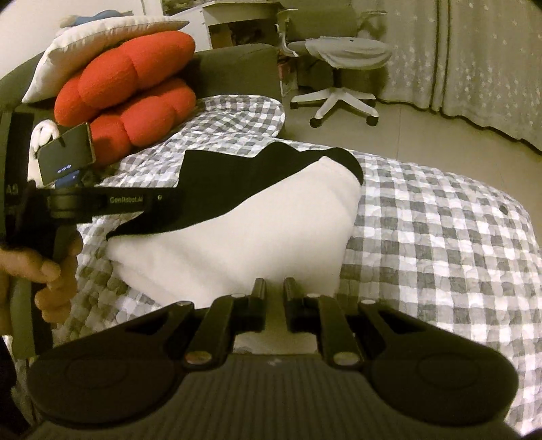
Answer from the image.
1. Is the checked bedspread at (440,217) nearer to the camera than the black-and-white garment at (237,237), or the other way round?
The black-and-white garment.
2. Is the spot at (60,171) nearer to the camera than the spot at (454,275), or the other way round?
The spot at (454,275).
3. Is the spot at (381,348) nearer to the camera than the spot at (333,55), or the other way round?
The spot at (381,348).
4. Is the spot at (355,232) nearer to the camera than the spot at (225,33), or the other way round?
The spot at (355,232).
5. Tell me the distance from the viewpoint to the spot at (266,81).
575 mm.
